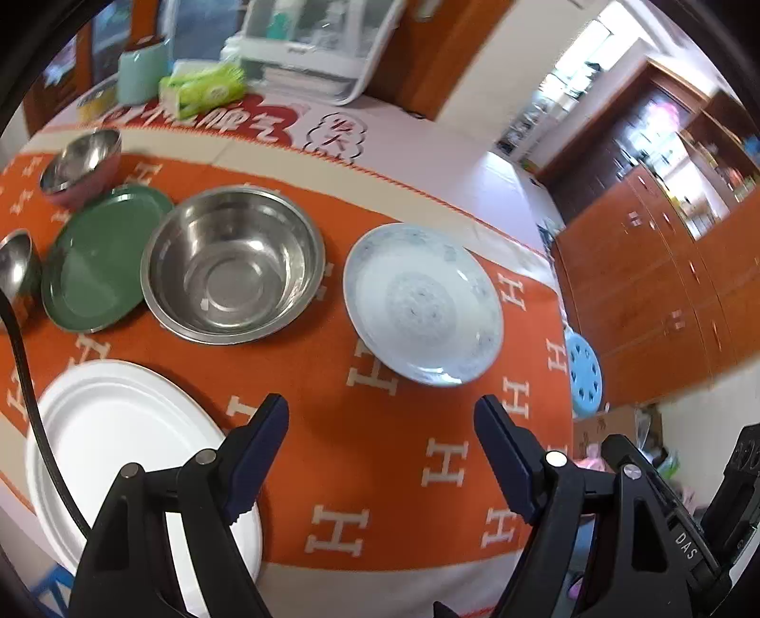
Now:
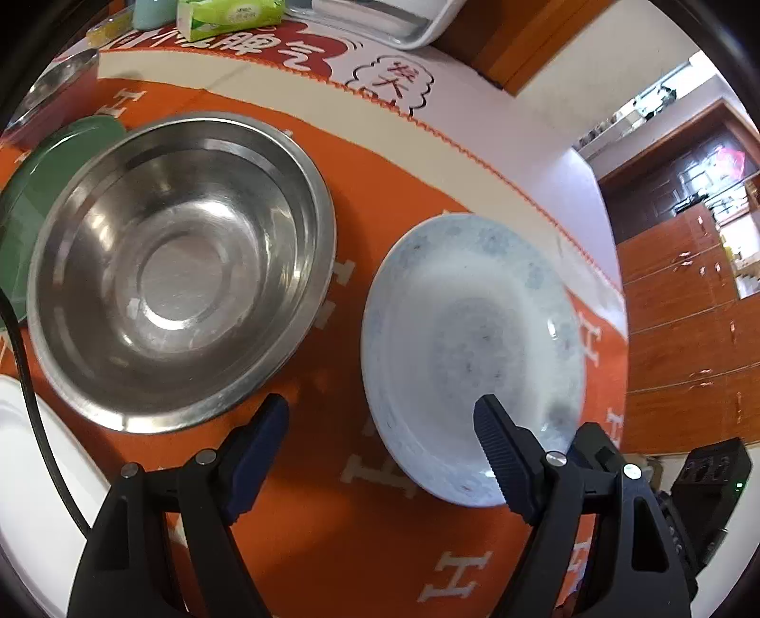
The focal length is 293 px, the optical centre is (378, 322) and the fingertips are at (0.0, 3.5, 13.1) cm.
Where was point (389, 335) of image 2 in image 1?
[359, 297]
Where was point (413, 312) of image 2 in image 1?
[372, 284]
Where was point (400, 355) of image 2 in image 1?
[368, 307]
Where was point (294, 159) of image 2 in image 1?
[292, 211]
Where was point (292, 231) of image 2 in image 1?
[300, 253]
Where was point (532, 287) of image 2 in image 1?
[449, 260]
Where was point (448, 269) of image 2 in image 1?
[389, 257]
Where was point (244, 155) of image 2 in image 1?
[261, 210]
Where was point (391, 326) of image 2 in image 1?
[360, 292]
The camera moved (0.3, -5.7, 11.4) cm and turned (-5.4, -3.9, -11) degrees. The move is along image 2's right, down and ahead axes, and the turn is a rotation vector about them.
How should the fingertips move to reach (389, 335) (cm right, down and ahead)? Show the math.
In image 1: (359, 297)
Lens distortion: small
Without the rotation = (359, 297) rotated by (5.4, 3.9, 11) degrees = (387, 268)
Shift in y = 268 - 335 = -67 px
Pixels from centre = 268 - 322 = -54 px
Depth = (focal length * move down - pixels from centre * move ahead) / shift = (293 * (-5.7) - (-54) * 11.4) / (-67) = (-1670.1 - (-615.6)) / (-67) = -1054.5 / (-67) = 15.7 cm
Right of the camera = (x - centre x) * depth / focal length = (389 - 378) * 15.7 / 293 = 0.6 cm
Down from the camera = (y - centre y) * depth / focal length = (335 - 322) * 15.7 / 293 = 0.7 cm
From the fingertips = (right, down, depth) - fingertips = (0.6, 0.7, 15.7) - (0.0, 3.5, 13.1) = (0.6, -2.8, 2.6) cm
If I closed now, would that point be between the fingertips? no
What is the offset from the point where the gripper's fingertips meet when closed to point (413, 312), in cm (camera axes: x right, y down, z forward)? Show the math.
In image 1: (372, 284)
Lens distortion: small
Without the rotation = (372, 284) rotated by (5.4, 3.9, 11) degrees = (402, 257)
Shift in y = 257 - 312 = -55 px
Pixels from centre = 257 - 322 = -65 px
Depth = (focal length * move down - pixels from centre * move ahead) / shift = (293 * (-5.7) - (-65) * 11.4) / (-55) = (-1670.1 - (-741)) / (-55) = -929.1 / (-55) = 16.9 cm
Right of the camera = (x - centre x) * depth / focal length = (413 - 378) * 16.9 / 293 = 2.0 cm
Down from the camera = (y - centre y) * depth / focal length = (312 - 322) * 16.9 / 293 = -0.6 cm
From the fingertips = (right, down, depth) - fingertips = (2.0, -0.6, 16.9) - (0.0, 3.5, 13.1) = (2.0, -4.1, 3.8) cm
If I closed now, would that point be between the fingertips? no
